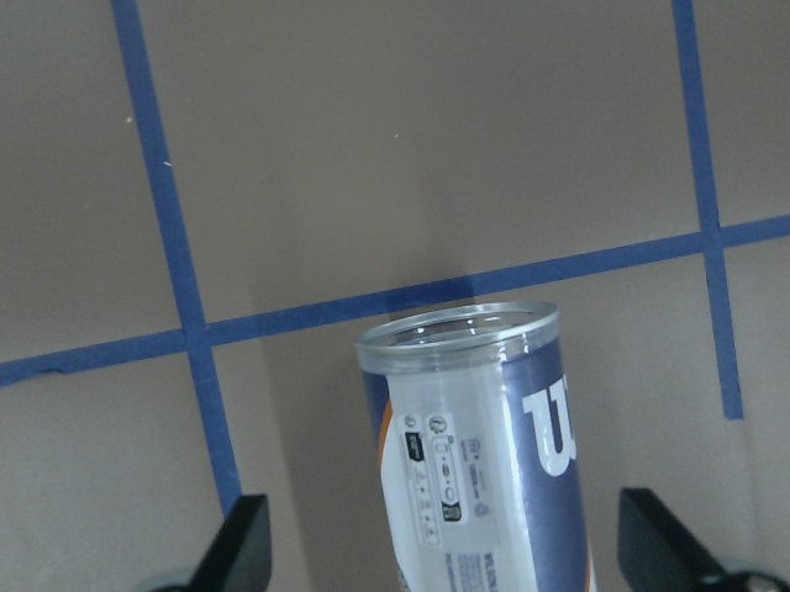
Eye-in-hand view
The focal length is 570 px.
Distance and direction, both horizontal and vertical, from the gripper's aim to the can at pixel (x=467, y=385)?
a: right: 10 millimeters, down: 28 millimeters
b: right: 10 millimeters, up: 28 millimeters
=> b
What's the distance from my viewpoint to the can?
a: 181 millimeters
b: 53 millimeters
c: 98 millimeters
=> a
